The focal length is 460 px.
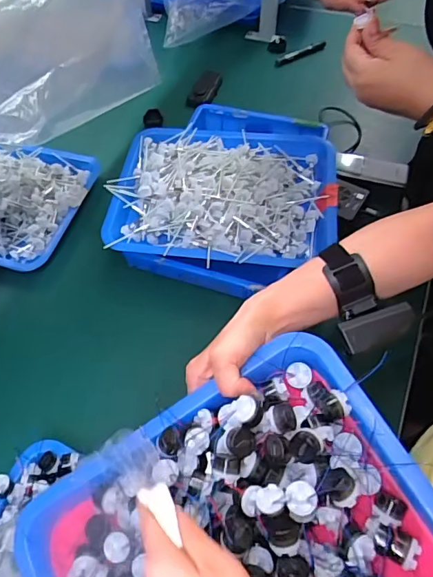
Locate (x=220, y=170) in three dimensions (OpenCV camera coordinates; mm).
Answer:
(5, -172, 660)

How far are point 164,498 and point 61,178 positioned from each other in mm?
603

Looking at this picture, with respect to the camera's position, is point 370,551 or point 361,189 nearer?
point 370,551

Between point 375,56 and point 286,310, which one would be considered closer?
point 286,310

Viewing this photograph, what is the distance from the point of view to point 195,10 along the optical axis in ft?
3.364

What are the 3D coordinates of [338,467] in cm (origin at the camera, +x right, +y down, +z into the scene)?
(8.8, 13.0, 35.9)

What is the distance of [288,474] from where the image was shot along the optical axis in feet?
1.209

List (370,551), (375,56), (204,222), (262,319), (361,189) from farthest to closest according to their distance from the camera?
1. (361,189)
2. (204,222)
3. (375,56)
4. (262,319)
5. (370,551)

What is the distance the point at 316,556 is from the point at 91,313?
0.475 meters

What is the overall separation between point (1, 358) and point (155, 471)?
39.3 centimetres

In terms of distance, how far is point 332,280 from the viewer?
424mm

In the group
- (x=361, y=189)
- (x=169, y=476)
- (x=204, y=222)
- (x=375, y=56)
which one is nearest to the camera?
(x=169, y=476)

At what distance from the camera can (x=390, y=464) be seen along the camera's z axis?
35.4 cm

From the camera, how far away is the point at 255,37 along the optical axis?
109.7cm

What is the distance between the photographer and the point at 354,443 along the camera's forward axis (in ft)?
1.255

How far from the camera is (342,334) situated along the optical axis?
42.1 cm

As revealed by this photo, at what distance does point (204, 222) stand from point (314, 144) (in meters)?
0.254

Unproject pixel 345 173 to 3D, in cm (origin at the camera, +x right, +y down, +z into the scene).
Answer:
(21.1, -19.2, 76.9)

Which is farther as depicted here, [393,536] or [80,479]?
[80,479]

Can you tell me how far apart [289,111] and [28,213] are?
680mm

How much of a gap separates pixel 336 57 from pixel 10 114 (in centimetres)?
94.0

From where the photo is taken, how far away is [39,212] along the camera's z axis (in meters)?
0.728

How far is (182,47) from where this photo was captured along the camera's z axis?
1.022 m
